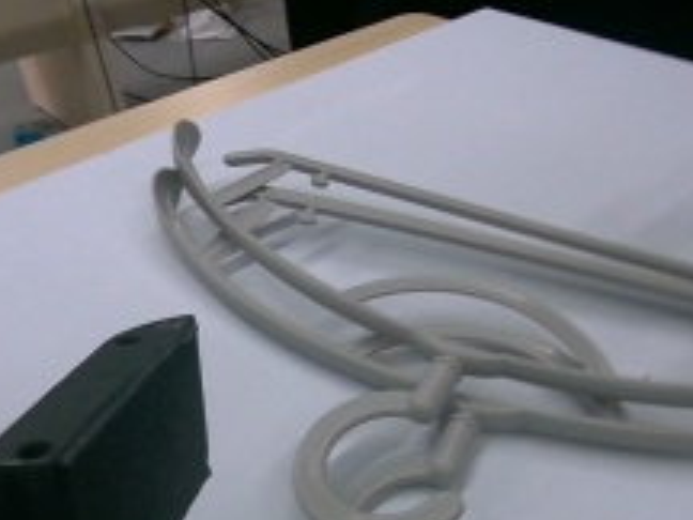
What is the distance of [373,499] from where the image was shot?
245 mm

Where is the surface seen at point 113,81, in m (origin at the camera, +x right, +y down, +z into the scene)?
(-0.549, -0.422, 1.750)

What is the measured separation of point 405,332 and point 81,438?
0.230 m

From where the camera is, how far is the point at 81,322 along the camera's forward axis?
338mm

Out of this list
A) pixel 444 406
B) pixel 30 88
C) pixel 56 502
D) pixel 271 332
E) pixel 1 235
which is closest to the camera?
pixel 56 502

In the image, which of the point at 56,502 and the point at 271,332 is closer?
the point at 56,502

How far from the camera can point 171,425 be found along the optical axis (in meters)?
0.087

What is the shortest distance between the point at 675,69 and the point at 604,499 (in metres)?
0.417

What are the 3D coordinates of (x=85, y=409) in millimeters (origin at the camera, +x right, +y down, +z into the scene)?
(-27, 16, 75)

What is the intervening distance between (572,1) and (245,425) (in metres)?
1.083

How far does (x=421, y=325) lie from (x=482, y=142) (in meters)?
0.186

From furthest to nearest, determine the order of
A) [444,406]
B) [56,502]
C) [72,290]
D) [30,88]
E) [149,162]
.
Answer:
1. [30,88]
2. [149,162]
3. [72,290]
4. [444,406]
5. [56,502]

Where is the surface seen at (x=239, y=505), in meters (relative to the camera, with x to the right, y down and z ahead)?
(-0.038, 0.088, 0.249)

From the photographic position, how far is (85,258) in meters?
0.382

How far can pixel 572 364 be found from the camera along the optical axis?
28.7 cm

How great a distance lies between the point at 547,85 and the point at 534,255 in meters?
0.229

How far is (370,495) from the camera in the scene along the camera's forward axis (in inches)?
9.68

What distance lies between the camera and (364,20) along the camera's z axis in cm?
150.7

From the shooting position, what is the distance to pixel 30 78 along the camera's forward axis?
2.104 metres

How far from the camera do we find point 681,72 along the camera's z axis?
1.740 ft

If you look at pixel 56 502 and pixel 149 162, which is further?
pixel 149 162

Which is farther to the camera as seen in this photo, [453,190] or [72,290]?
[453,190]

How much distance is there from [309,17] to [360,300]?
1.350m
